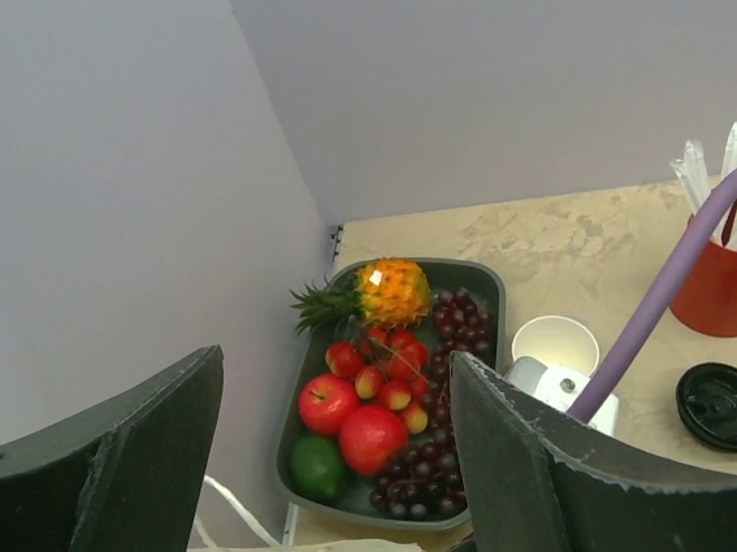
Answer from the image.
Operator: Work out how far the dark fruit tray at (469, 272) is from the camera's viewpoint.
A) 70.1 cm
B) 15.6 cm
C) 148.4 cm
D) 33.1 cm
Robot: A) 70.1 cm
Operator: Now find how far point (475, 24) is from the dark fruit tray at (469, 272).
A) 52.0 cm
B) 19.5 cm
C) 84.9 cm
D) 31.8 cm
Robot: D) 31.8 cm
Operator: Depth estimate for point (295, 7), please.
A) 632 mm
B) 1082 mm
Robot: A) 632 mm
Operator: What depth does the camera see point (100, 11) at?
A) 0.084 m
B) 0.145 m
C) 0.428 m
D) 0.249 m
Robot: C) 0.428 m
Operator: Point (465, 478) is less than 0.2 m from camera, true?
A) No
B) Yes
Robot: B) Yes
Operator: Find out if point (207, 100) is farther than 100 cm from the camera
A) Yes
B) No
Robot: B) No
